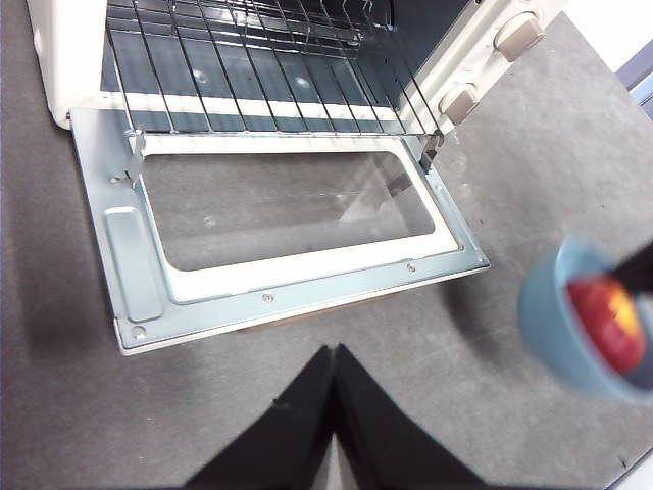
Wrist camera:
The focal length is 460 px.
Where along the depth axis is the apple at <602, 301>, counting from the camera? Reply in plain English. Answer: The z-distance from the camera to the apple at <602, 301> is 0.326 m.
In the approach direction, what's the distance between the fingertips and the blue bowl at <552, 331>? Reply in plain English. Answer: Looking down the gripper's axis, the fingertips are behind the blue bowl at <552, 331> by 0.168 m.
Which side would I find the apple at <602, 301> on relative to my fingers, left or right? Reply in plain English. Answer: To bring the tool in line with the apple at <602, 301>, nudge it right.
How far should the hand move laterally to line up with the blue bowl at <552, 331>? Reply in plain English. Answer: The left/right displacement of the blue bowl at <552, 331> relative to the tool tip is 0.145 m to the right.
